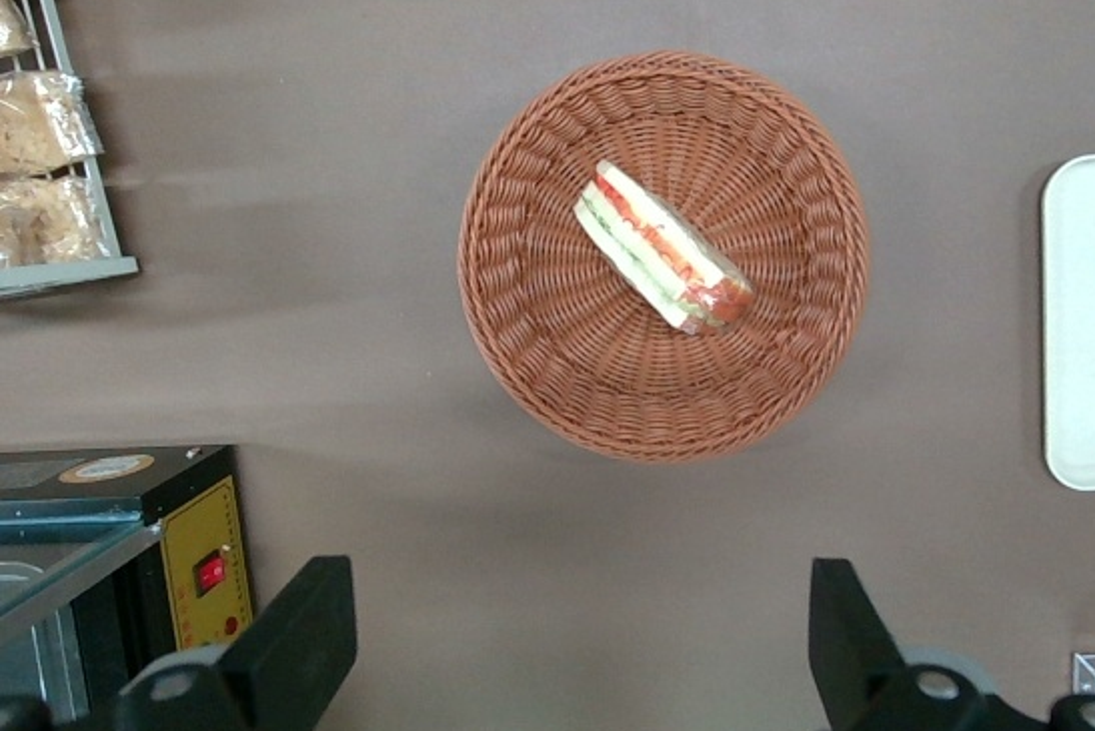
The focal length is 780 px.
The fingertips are 46 centimetres off the table.
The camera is 61 centimetres above the table.
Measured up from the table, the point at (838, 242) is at 4 centimetres.
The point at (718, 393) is 2 centimetres above the table.
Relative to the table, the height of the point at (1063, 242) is 0 centimetres.
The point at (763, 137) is 3 centimetres above the table.
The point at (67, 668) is 13 centimetres above the table.
